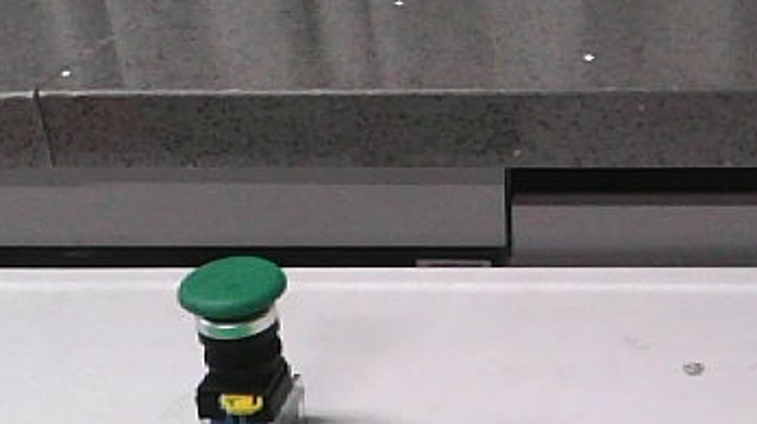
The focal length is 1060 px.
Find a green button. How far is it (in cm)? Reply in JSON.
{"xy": [236, 288], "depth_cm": 38.6}
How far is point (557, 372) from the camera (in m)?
0.46
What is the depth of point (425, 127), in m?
0.51
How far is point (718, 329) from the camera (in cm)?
48.7
